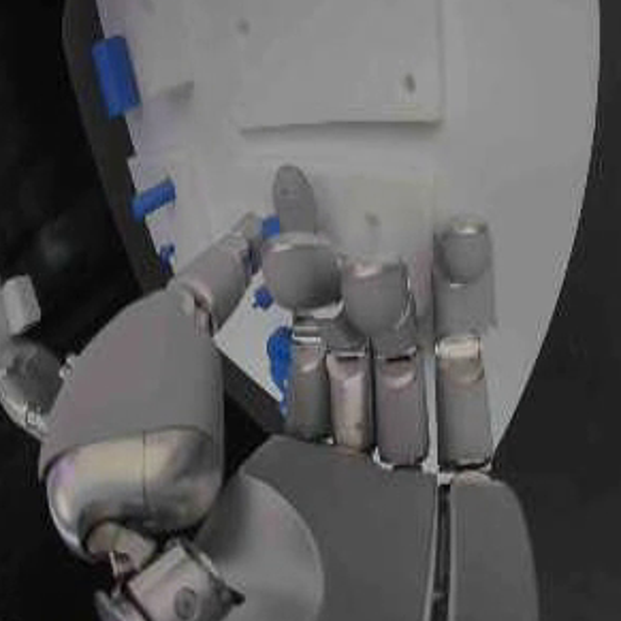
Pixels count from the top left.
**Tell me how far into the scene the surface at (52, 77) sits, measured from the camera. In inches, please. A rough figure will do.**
15

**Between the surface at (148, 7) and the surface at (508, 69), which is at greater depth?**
surface at (148, 7)

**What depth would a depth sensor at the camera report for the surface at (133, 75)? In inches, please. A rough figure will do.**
8

